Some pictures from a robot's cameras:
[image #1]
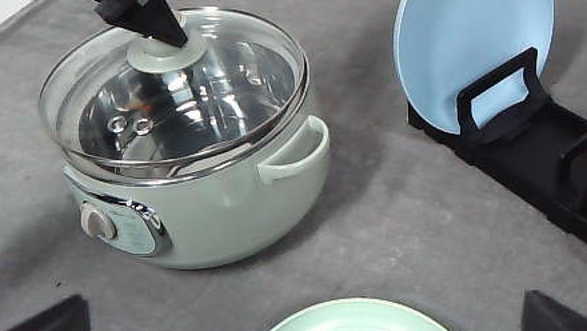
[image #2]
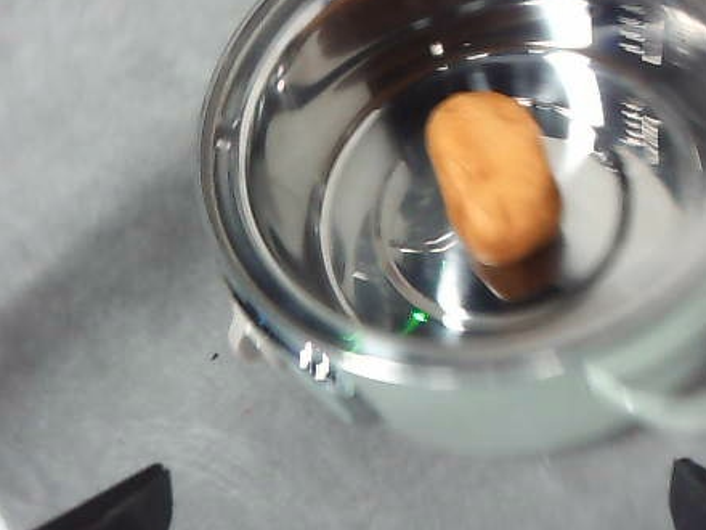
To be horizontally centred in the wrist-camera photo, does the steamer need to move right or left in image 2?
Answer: left
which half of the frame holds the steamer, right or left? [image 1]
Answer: left
